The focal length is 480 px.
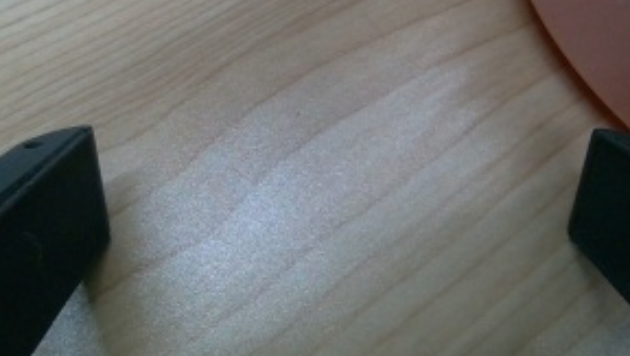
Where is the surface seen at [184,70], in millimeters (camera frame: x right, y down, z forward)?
(-32, -26, 114)

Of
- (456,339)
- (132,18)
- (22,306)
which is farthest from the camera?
(132,18)

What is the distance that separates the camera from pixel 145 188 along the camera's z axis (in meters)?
0.104

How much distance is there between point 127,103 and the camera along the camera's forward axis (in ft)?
0.362

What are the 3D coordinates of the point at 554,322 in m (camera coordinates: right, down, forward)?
(0.047, 0.029, 0.096)

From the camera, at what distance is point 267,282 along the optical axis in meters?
0.098

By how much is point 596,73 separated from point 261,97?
0.077 meters

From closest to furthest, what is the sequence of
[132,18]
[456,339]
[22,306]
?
1. [22,306]
2. [456,339]
3. [132,18]

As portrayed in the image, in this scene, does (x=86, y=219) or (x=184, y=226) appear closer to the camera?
(x=86, y=219)

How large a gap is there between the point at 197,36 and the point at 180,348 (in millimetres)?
73

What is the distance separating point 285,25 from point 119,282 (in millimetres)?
72

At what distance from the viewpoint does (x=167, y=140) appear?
10.8 centimetres

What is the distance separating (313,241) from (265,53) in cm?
4.8

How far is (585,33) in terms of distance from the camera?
105mm

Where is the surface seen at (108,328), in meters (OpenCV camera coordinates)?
(-0.041, 0.030, 0.094)

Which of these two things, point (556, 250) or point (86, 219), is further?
point (556, 250)

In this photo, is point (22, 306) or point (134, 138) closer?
point (22, 306)

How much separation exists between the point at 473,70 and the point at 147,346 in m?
0.095

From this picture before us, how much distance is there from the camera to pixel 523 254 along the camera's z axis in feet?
0.329

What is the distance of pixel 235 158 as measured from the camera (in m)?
0.106

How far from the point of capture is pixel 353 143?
0.356 feet

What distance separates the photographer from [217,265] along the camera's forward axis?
9.9 centimetres

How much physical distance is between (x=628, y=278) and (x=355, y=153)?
0.183ft
